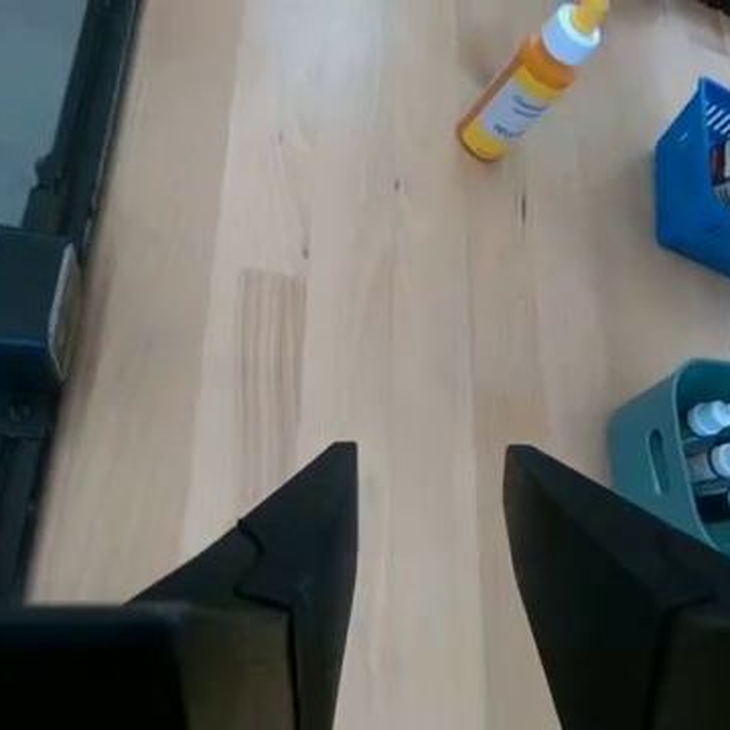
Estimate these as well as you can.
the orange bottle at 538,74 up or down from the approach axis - Up.
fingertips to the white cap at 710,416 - 30.4 centimetres.
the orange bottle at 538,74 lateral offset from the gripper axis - Right 7.6 centimetres.
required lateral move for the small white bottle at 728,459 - Right.
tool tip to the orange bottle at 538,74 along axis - 28.6 centimetres.
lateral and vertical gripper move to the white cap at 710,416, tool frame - Right 17.2 centimetres / down 9.9 centimetres.
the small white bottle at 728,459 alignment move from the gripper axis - Right 18.3 centimetres / down 12.1 centimetres.
